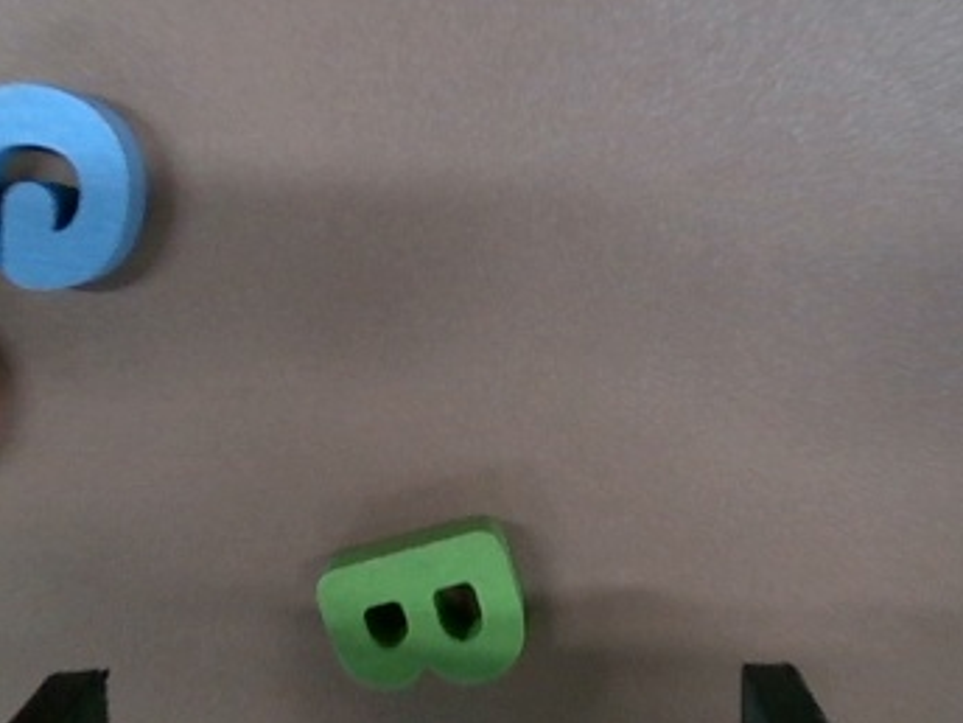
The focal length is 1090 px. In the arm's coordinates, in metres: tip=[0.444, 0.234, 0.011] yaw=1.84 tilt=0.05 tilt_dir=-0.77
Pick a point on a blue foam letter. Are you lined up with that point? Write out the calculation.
Blue foam letter: at (51, 233)
Where the gripper would land: (430, 661)
Error right in the picture ≈ -0.056 m
Error up in the picture ≈ 0.069 m
Picture right, in the arm's axes = (cos(yaw), sin(yaw)) = (cos(1.84), sin(1.84)) = (-0.266, 0.964)
Picture up, in the arm's axes = (-sin(yaw), cos(yaw)) = (-0.964, -0.266)
Move = error right * picture right + error up * picture up = -0.056 * (-0.266, 0.964) + 0.069 * (-0.964, -0.266) = (-0.052, -0.072) m
Goal = tip + move = (0.444, 0.234) + (-0.052, -0.072) = (0.392, 0.162) m
Distance to move = sqrt((-0.052)^2 + (-0.072)^2) = 0.089 m
Lined up (within 0.02 m)? 0.089 >= 0.02, so no
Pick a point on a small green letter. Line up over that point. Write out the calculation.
Small green letter: at (418, 603)
Where the gripper would land: (430, 661)
Error right in the picture ≈ -0.001 m
Error up in the picture ≈ 0.010 m
Picture right, in the arm's axes = (cos(yaw), sin(yaw)) = (cos(1.84), sin(1.84)) = (-0.266, 0.964)
Picture up, in the arm's axes = (-sin(yaw), cos(yaw)) = (-0.964, -0.266)
Move = error right * picture right + error up * picture up = -0.001 * (-0.266, 0.964) + 0.010 * (-0.964, -0.266) = (-0.009, -0.004) m
Goal = tip + move = (0.444, 0.234) + (-0.009, -0.004) = (0.435, 0.230) m
Distance to move = sqrt((-0.009)^2 + (-0.004)^2) = 0.010 m
Lined up already (within 0.02 m)? 0.010 < 0.02, so yes
